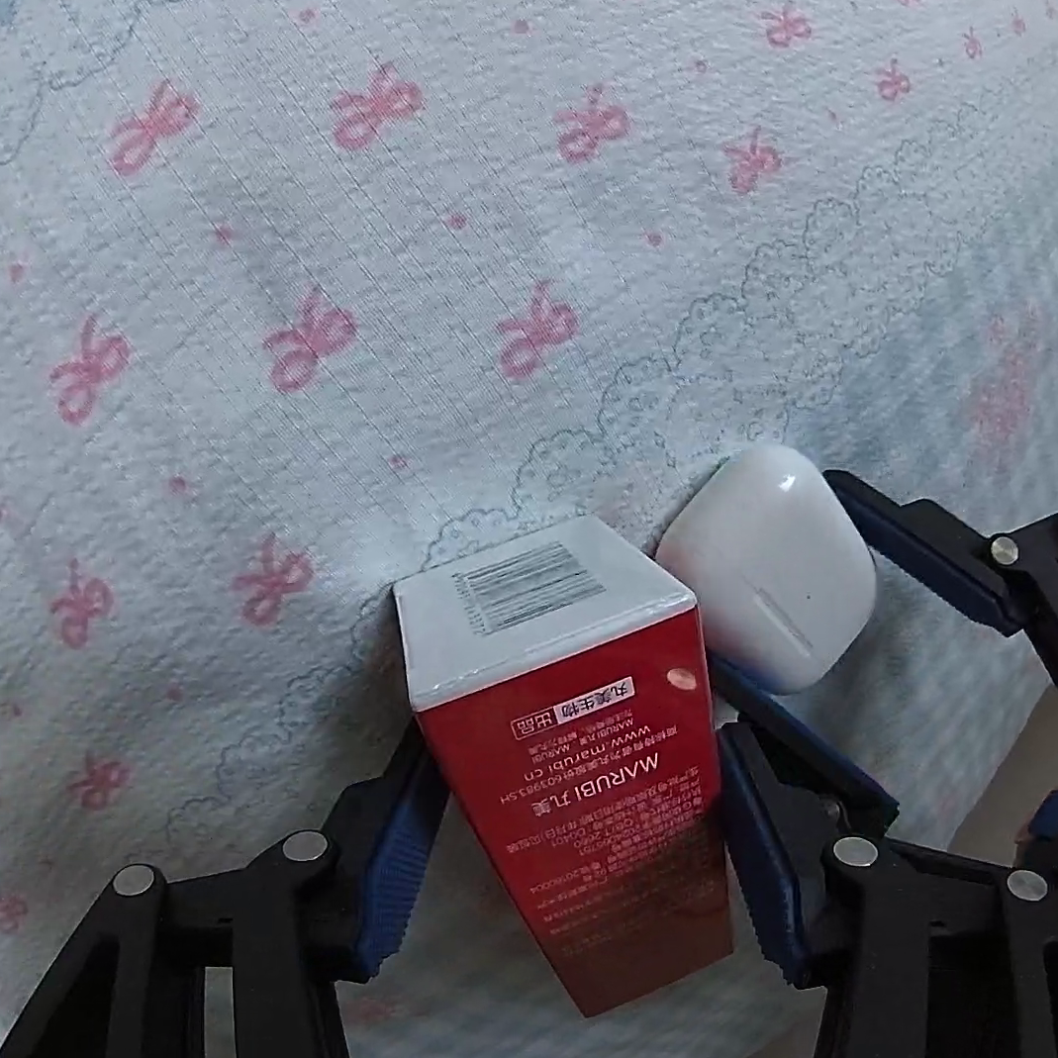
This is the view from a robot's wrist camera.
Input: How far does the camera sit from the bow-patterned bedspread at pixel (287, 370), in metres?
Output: 0.079 m.
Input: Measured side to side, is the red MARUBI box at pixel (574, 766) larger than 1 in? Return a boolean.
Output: True
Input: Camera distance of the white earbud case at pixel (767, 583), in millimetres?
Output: 113 mm.
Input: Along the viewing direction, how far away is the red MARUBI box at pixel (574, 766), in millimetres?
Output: 84 mm.
